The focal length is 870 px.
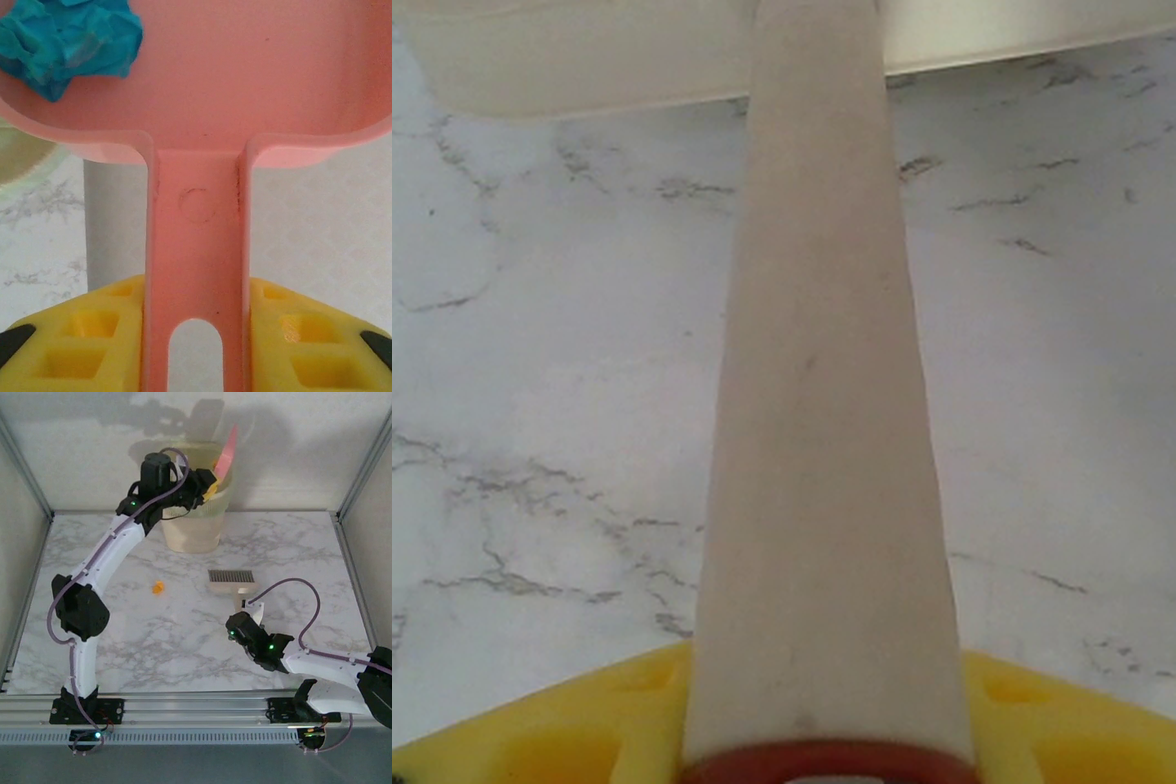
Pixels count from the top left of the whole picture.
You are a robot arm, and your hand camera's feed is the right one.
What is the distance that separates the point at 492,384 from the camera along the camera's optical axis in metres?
0.210

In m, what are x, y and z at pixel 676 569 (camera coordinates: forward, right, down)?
(0.179, -0.022, 0.036)

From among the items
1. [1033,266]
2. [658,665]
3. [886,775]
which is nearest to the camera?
[886,775]

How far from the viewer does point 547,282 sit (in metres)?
0.216

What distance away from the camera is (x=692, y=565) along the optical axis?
179 millimetres

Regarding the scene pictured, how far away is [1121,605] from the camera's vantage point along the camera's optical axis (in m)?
0.152

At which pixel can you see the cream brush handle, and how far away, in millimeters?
(818, 370), 89 millimeters

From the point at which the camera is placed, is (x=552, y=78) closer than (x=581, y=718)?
No

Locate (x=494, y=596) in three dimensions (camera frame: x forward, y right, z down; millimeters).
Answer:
(189, -61, 43)

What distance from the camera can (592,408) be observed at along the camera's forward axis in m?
0.199

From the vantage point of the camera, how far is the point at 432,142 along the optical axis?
9.74 inches

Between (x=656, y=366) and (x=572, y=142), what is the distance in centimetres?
7.4

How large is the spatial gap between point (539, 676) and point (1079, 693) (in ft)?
0.424

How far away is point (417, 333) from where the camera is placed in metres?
0.223

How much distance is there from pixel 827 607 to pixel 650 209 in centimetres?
15.9

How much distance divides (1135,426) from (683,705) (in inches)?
4.52

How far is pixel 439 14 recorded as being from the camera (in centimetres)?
14.9

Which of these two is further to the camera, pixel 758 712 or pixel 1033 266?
pixel 1033 266
